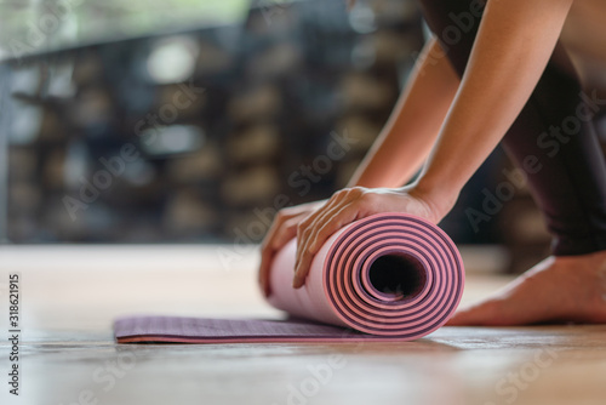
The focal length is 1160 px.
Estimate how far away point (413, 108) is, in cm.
136.0
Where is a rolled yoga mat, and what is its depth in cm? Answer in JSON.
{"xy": [342, 291], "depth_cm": 108.4}
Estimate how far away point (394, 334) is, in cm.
109.0
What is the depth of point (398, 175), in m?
1.36
